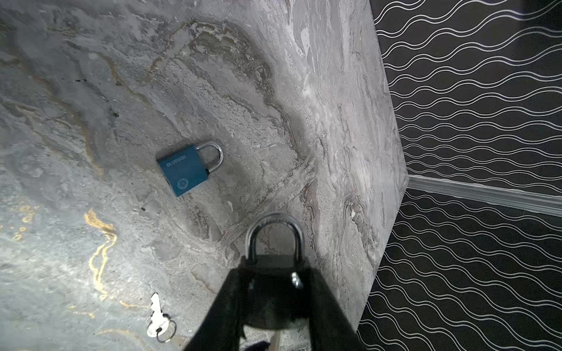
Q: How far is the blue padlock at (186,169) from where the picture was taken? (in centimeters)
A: Close to 18.8 cm.
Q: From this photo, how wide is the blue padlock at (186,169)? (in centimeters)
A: Something like 3.7 cm.
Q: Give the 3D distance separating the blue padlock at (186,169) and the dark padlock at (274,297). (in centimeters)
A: The distance is about 14.4 cm.
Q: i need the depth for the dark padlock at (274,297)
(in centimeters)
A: I'd estimate 8.2 cm.
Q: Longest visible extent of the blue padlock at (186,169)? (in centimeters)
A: It's about 6.3 cm long.
